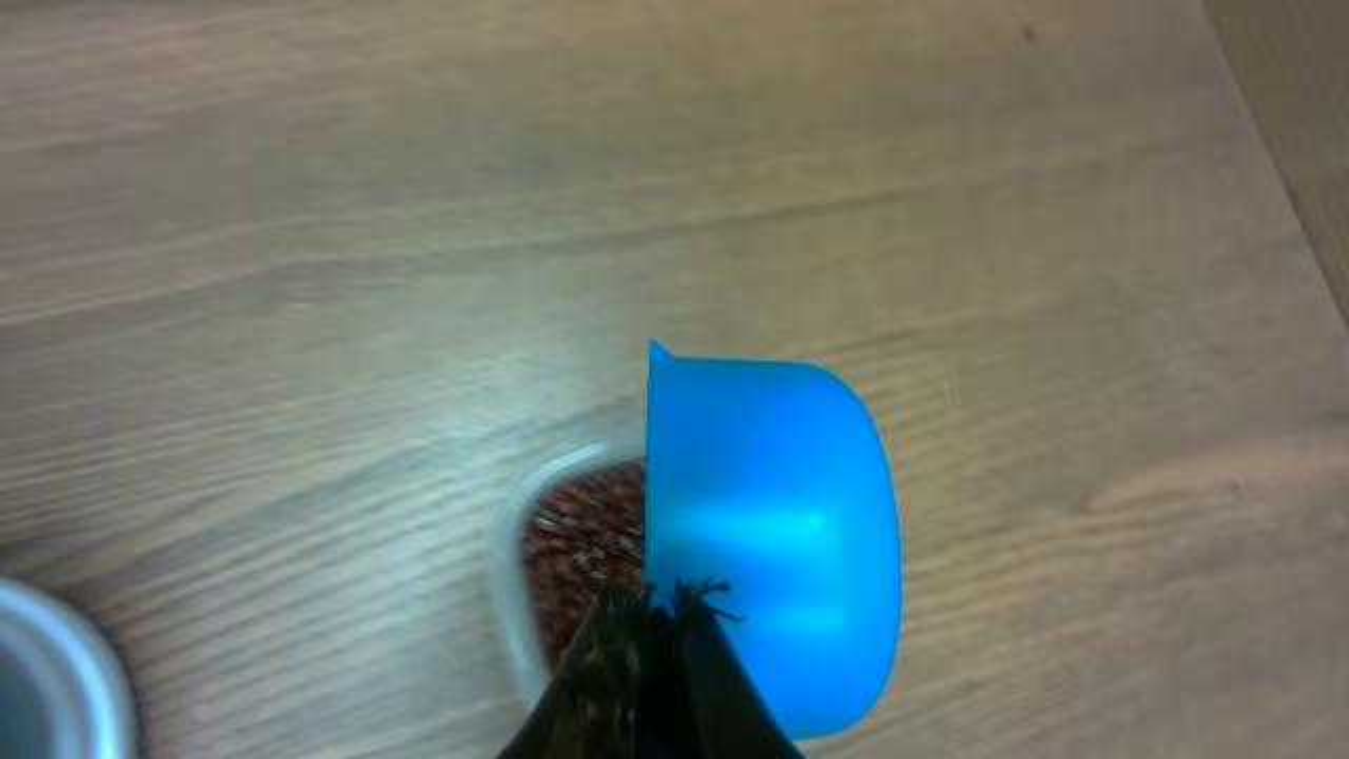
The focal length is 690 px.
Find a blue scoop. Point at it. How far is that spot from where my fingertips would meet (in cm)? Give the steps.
Where the fingertips would meet: pixel (667, 626), depth ≈ 9.5 cm
Blue scoop: pixel (770, 492), depth ≈ 11.4 cm
Ahead = object depth - fingertip depth = 11.4 - 9.5 = 1.9 cm
Right of the fingertips ≈ 1.7 cm
Down from the fingertips ≈ -1.6 cm
Total distance = sqrt(ahead^2 + right^2 + down^2) = sqrt(1.9^2 + 1.7^2 + (-1.6)^2) = 3.0 cm
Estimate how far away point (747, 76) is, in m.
0.406
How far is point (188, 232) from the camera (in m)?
0.321
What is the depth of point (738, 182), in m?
0.389
